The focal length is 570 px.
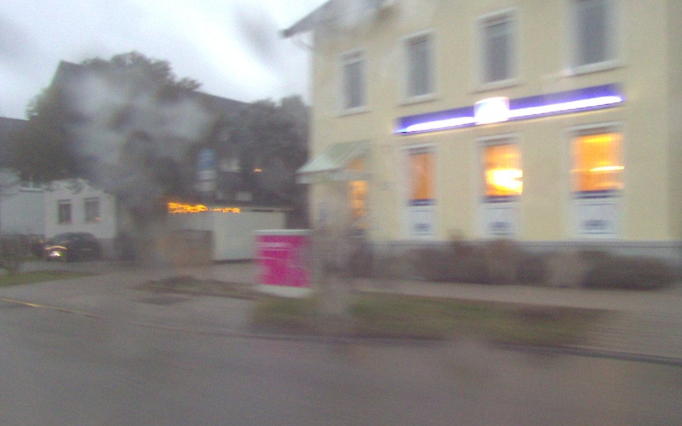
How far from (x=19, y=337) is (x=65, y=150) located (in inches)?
581

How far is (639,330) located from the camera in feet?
26.1

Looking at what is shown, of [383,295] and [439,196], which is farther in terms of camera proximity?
[439,196]

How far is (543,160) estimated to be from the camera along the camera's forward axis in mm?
15349

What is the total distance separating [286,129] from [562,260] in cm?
1889

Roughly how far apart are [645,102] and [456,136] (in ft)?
17.3

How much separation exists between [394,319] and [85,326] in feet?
18.6

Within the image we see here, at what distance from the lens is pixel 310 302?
11.6 metres

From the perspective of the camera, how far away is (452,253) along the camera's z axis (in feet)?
49.0

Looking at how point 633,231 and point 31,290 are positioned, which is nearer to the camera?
point 633,231

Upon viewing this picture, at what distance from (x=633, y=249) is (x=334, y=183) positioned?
8.79m

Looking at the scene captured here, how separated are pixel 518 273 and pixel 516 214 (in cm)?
331

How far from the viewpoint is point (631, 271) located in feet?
39.2

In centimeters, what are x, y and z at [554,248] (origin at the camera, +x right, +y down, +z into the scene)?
(571, 92, 1498)

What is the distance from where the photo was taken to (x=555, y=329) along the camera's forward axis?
8.05 metres

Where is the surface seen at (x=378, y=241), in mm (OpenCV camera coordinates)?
(1264, 940, 19005)

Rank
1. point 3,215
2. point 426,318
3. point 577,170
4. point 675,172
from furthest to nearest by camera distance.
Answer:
point 3,215 > point 577,170 > point 675,172 > point 426,318

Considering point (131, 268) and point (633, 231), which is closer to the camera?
point (633, 231)

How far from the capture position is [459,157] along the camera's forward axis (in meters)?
17.1

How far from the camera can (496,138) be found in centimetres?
1633

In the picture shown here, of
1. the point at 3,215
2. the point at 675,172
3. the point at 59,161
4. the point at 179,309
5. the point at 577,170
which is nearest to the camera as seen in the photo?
the point at 179,309

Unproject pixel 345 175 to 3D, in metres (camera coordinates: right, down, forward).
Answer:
(0.18, -1.16, 18.19)

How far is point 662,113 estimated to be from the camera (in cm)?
1338
